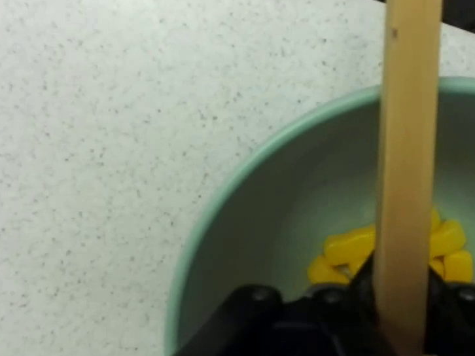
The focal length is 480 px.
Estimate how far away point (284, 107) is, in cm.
22.0
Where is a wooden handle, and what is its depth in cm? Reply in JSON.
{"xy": [411, 129], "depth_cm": 12.9}
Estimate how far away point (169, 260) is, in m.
0.233
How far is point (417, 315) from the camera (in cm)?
13.7
